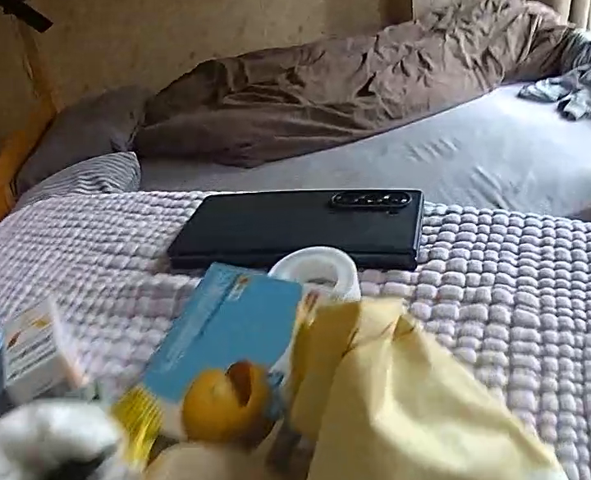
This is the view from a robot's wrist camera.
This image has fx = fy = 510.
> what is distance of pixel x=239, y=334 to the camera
Its depth is about 22.3 cm.
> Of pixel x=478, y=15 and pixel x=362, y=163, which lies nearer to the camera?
Going with pixel x=362, y=163.
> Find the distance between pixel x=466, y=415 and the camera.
That's 13.8 cm.
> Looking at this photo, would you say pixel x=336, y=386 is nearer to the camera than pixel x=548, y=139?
yes
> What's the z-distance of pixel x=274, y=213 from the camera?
I'd say 33.2 cm.
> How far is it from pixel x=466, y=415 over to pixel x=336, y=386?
I'd say 4.1 cm.
